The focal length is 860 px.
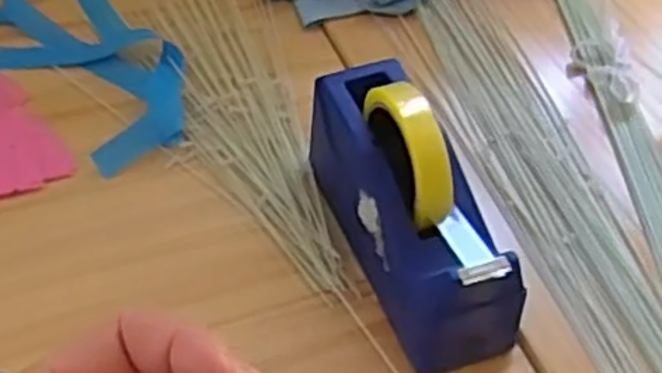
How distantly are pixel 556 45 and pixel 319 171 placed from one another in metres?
0.262

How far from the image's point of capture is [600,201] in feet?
2.130

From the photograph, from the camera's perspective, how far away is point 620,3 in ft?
2.708

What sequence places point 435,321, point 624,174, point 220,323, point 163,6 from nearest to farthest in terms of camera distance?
point 435,321, point 220,323, point 624,174, point 163,6

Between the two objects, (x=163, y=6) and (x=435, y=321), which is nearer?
(x=435, y=321)

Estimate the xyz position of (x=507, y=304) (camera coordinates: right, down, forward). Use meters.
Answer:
(0.106, 0.072, 0.532)

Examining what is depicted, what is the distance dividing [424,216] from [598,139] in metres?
0.219

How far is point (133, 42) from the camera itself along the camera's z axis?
0.746 metres

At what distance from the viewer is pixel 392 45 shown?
76.9 cm

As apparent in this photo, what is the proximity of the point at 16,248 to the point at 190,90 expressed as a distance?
0.191m

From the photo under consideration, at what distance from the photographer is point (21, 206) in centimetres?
64.0

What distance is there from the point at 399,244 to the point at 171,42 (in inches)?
12.23

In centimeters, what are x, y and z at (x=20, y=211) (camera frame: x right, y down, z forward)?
(-23.5, 1.9, 63.9)

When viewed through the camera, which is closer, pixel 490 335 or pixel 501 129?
pixel 490 335

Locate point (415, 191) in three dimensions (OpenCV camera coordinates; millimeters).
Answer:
(53, 3, 549)

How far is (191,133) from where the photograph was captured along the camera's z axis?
26.91 inches

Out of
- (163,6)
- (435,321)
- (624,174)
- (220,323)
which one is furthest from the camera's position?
(163,6)

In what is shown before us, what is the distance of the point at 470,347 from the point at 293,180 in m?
0.184

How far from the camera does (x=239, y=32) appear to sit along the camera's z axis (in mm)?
765

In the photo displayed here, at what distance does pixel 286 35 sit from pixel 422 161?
0.281m

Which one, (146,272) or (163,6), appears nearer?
(146,272)

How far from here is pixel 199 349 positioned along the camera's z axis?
229 mm

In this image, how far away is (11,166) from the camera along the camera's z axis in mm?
664
